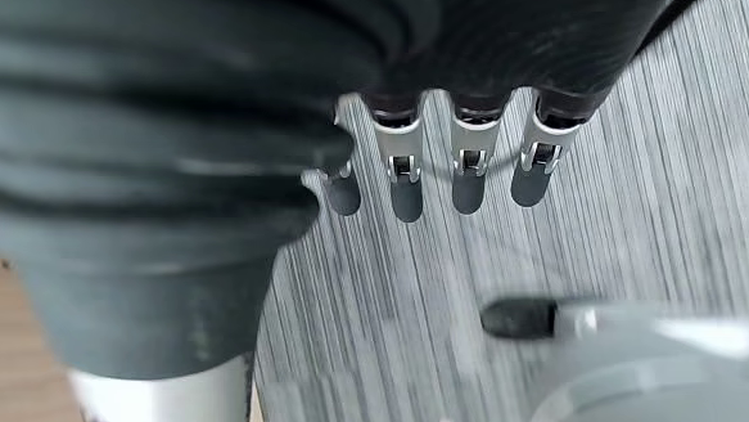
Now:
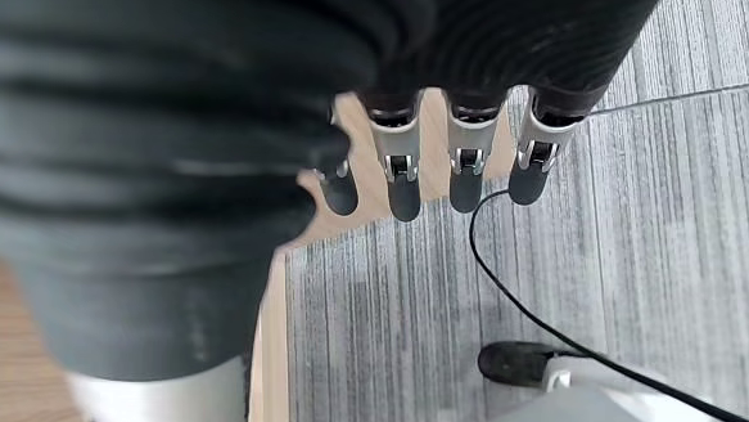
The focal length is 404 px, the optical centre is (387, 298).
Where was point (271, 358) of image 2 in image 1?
hidden
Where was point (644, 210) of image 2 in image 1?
hidden
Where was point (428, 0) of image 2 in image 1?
on the gripper
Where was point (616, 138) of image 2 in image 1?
hidden
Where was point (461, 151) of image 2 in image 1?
on the gripper
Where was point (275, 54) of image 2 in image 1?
on the gripper
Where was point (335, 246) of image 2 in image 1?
hidden
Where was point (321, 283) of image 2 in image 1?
hidden
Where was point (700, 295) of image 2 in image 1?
[600, 163]
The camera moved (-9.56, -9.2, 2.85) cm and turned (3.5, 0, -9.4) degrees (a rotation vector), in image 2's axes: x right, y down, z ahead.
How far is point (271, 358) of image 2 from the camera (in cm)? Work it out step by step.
Same point in image 1: hidden, so can't triangulate
Estimated depth ≈ 65.6 cm
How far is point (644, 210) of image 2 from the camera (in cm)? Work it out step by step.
Same point in image 1: hidden, so can't triangulate
Estimated depth ≈ 54.5 cm
